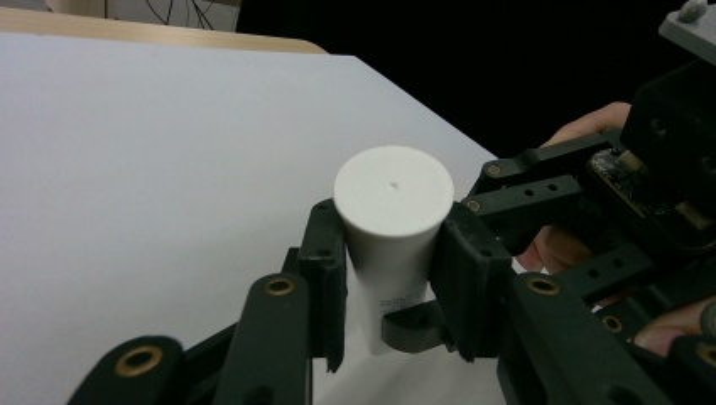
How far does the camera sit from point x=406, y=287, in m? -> about 0.100 m
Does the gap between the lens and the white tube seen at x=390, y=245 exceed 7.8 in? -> no
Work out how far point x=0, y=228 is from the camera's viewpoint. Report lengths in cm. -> about 16.4 cm
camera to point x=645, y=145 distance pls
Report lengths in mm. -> about 133 mm
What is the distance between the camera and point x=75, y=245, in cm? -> about 17.3 cm
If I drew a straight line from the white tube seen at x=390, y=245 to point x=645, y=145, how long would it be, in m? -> about 0.114 m
